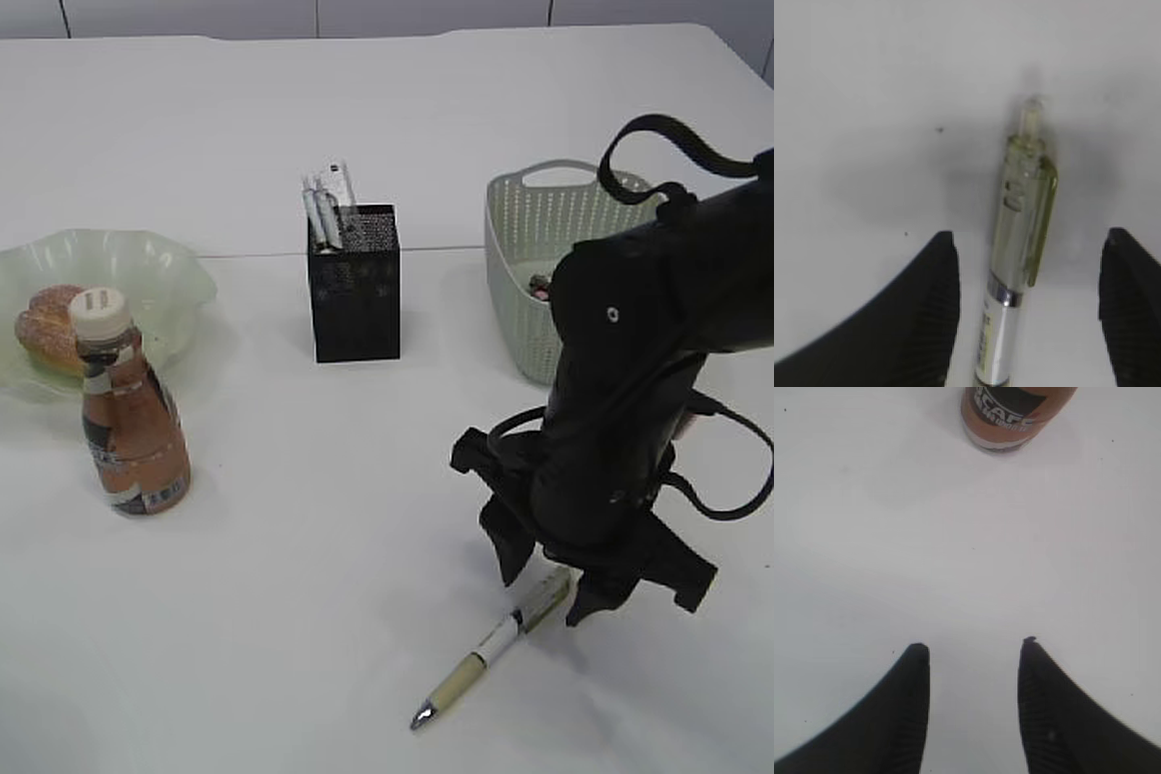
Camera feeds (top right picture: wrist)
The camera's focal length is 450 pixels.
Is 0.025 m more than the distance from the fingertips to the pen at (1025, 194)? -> Yes
